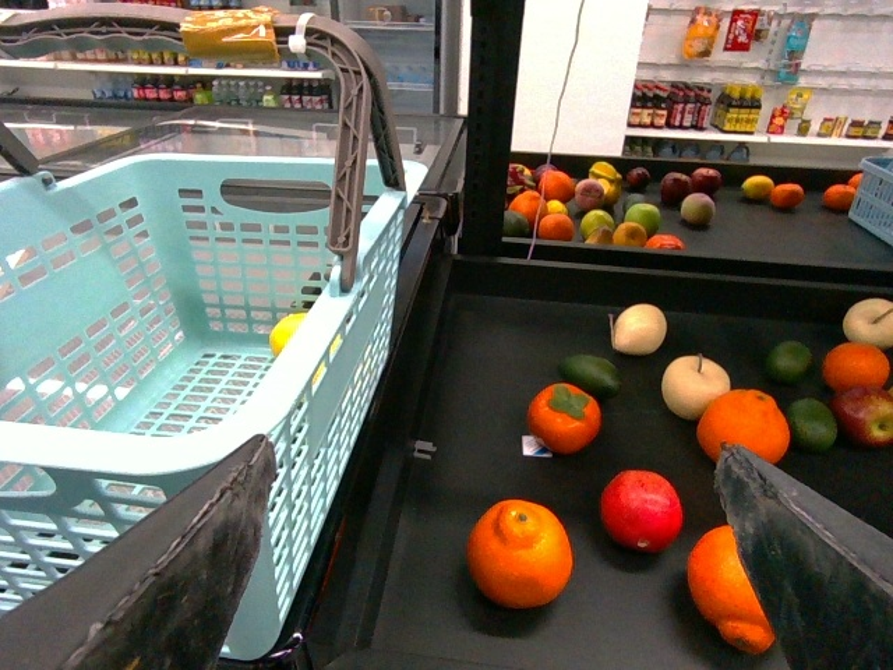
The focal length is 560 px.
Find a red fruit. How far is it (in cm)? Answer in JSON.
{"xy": [642, 511], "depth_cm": 52.7}
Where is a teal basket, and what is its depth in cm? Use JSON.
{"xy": [127, 321], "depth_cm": 47.1}
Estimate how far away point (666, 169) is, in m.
1.659
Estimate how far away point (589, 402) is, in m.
0.665
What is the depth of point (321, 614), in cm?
35.2
